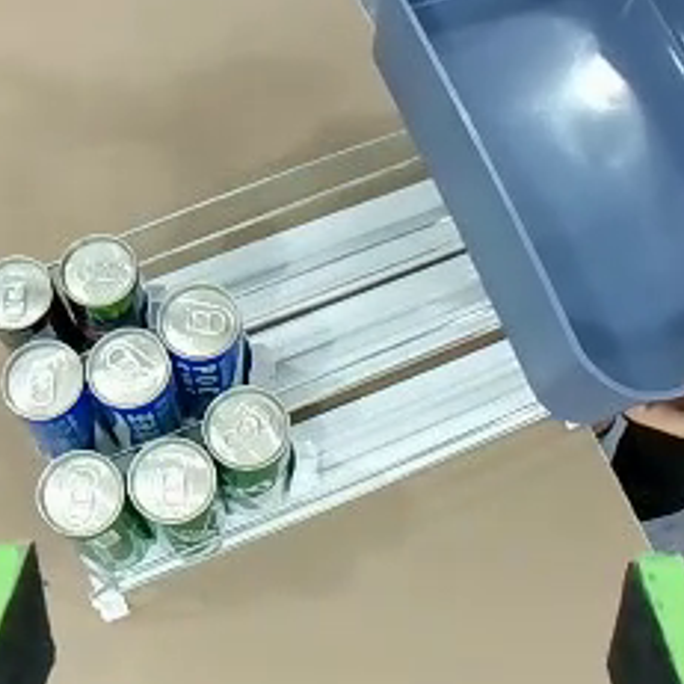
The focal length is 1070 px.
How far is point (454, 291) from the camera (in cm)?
80.3
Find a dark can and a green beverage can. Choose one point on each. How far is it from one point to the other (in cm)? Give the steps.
Dark can: at (199, 321), depth ≈ 64.9 cm
Green beverage can: at (173, 475), depth ≈ 60.6 cm
Gap in the image plane ≈ 8.8 cm
Depth gap = 64.9 - 60.6 = 4.3 cm
Straight-line distance = sqrt(gap in the image plane^2 + depth gap^2) = sqrt(8.8^2 + 4.3^2) = 9.8 cm
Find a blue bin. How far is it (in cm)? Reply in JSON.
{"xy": [646, 164], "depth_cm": 58.9}
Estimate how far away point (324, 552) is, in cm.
72.9
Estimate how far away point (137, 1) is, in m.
0.93
